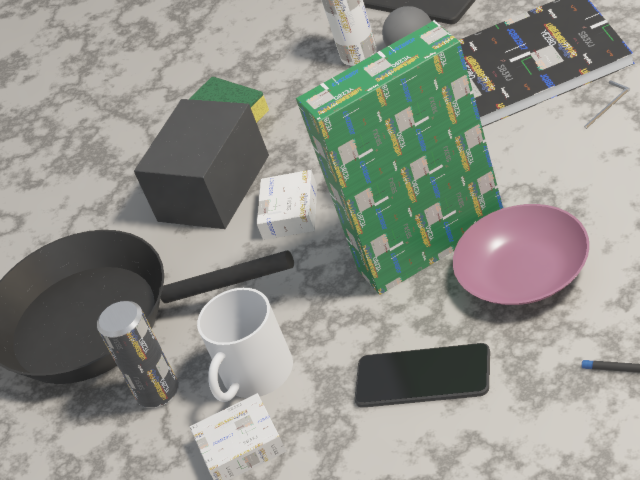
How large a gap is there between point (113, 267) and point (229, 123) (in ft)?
0.77

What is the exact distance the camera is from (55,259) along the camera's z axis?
2.01m

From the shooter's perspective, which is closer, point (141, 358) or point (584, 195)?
point (141, 358)

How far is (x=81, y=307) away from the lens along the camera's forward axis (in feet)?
6.46

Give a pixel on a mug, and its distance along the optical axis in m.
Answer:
(250, 355), 1.743 m

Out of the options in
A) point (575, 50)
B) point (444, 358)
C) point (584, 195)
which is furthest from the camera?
point (575, 50)

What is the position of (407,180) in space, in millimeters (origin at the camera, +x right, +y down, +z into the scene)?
(99, -67, 1772)

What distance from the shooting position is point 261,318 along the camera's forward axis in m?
1.81

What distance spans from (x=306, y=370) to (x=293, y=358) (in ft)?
0.09

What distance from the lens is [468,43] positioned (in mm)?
2115

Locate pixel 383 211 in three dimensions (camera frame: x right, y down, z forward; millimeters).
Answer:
(72, -32, 1781)

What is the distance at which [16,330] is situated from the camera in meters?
1.97

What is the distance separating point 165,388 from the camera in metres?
1.80

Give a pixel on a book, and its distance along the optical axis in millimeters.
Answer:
(540,57), 2053 millimeters

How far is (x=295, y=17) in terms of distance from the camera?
229.8cm

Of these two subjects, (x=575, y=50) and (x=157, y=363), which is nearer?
(x=157, y=363)

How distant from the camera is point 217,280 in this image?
73.37 inches

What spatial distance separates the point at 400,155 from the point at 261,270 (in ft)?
0.74

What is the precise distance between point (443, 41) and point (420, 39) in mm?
28
